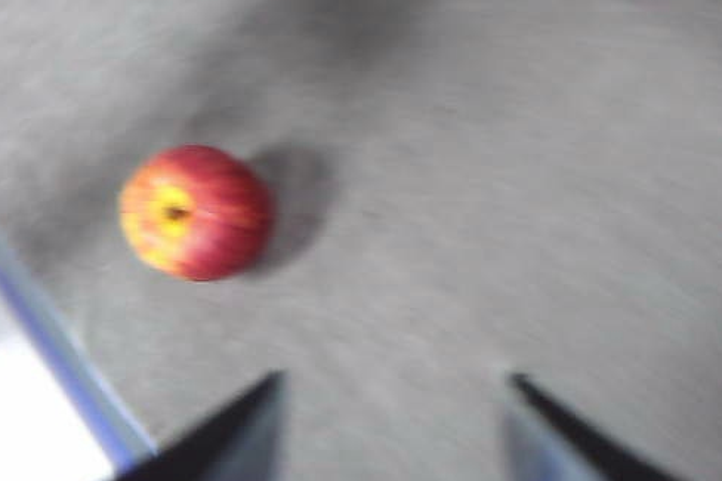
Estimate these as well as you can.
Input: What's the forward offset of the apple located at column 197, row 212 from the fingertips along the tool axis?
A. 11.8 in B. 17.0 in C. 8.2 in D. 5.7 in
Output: C.
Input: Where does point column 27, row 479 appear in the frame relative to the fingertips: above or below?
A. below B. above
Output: A.
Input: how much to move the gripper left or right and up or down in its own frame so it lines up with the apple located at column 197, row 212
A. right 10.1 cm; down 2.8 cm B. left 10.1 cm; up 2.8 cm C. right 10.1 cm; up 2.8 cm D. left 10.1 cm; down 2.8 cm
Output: D.
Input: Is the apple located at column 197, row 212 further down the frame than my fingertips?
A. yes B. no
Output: B.
